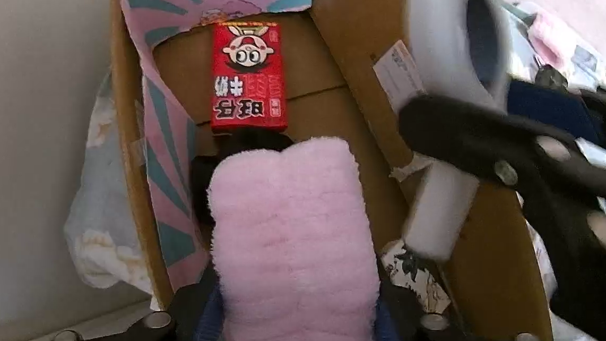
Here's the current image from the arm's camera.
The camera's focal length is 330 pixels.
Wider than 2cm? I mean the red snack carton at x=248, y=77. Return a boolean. true
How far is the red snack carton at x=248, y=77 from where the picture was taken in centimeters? about 23.7cm
